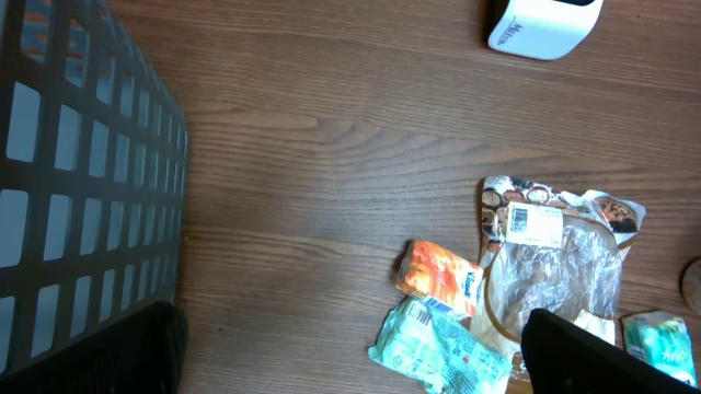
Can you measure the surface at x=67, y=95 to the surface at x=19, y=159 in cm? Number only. 3.7
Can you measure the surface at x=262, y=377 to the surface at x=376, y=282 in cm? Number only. 14.4
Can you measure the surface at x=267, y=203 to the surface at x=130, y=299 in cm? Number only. 15.4
